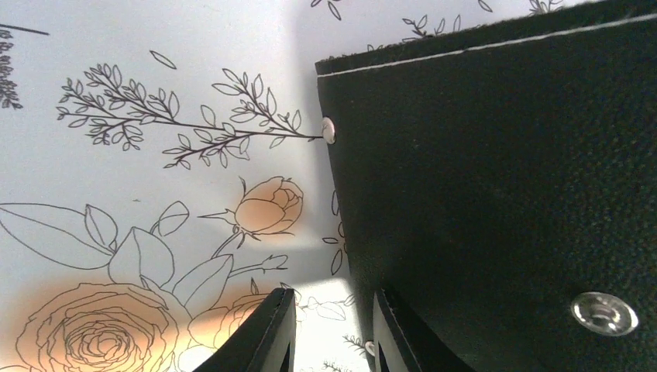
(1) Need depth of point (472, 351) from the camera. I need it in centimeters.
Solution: 8.2 centimeters
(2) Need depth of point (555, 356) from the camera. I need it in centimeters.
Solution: 6.5 centimeters
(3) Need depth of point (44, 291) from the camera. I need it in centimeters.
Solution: 8.1 centimeters
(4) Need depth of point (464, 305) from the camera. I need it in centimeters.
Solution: 7.9 centimeters
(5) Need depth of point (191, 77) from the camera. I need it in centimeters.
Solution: 7.6 centimeters
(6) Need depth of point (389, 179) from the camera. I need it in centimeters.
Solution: 8.1 centimeters
